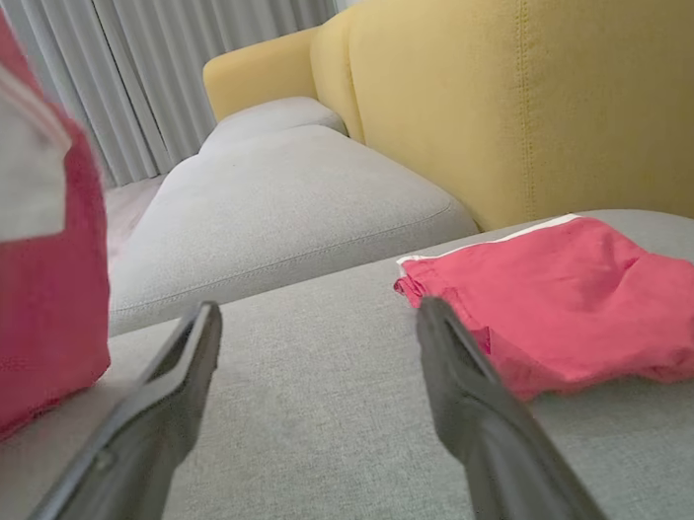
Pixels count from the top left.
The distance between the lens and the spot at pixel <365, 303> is 39.0 centimeters.
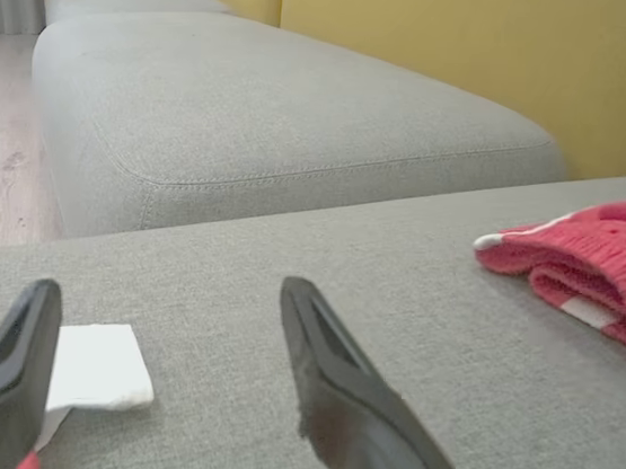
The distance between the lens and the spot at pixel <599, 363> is 25.4 centimeters.
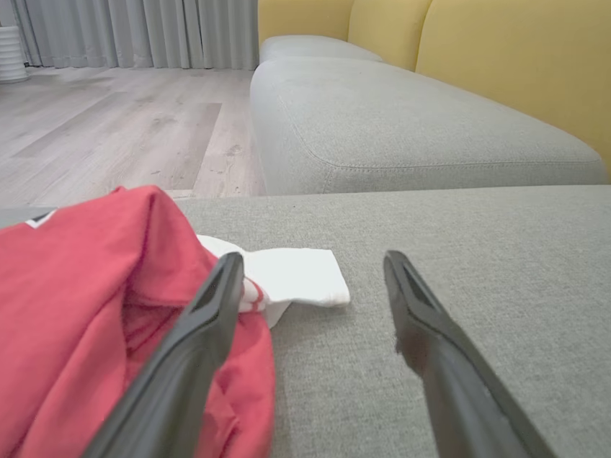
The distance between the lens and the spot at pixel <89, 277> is 11.9 centimeters.
